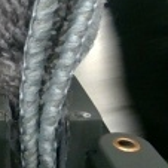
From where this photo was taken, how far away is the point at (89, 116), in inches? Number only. 3.2
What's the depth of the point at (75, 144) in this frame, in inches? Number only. 3.1
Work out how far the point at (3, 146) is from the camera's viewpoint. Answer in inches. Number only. 3.0
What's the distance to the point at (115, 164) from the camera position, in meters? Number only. 0.070
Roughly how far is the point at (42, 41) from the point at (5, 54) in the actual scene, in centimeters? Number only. 1.1
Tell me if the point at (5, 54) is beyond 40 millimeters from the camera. Yes.
